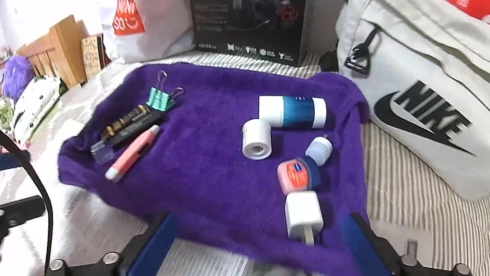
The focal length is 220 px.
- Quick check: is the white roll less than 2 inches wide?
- yes
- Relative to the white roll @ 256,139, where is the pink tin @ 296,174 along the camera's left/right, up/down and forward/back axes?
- right 1.4 inches, down 1.3 inches, back 0.6 inches
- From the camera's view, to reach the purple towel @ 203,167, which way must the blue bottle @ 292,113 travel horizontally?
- left
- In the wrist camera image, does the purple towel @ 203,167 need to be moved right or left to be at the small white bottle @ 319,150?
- right
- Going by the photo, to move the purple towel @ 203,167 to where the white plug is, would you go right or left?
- right
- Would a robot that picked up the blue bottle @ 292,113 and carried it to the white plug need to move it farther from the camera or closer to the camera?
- closer
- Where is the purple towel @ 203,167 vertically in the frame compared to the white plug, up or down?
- up
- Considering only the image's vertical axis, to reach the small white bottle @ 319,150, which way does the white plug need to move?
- up
